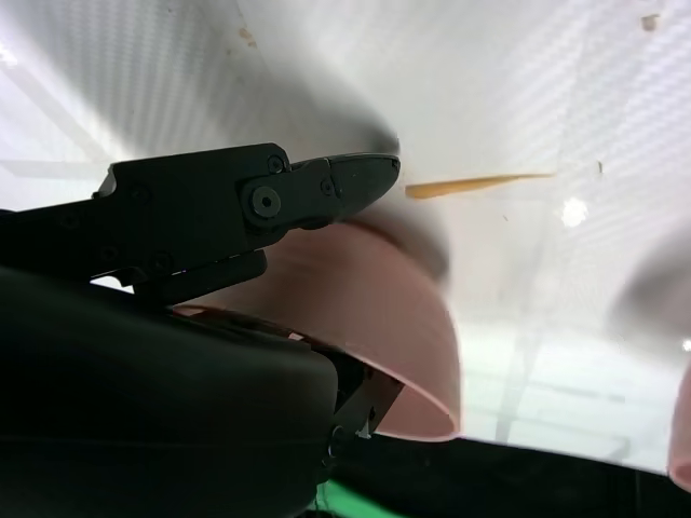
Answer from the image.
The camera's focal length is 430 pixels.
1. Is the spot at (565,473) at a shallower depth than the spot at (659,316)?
No.
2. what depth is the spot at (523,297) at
Roughly 198 mm.
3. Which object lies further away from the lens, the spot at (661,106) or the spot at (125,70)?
The spot at (125,70).
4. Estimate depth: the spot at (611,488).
Roughly 631 mm.
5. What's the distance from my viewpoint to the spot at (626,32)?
Roughly 95 mm.
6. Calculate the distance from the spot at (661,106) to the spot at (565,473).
Roughly 731 mm.
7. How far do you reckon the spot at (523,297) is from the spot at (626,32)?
Roughly 125 mm.
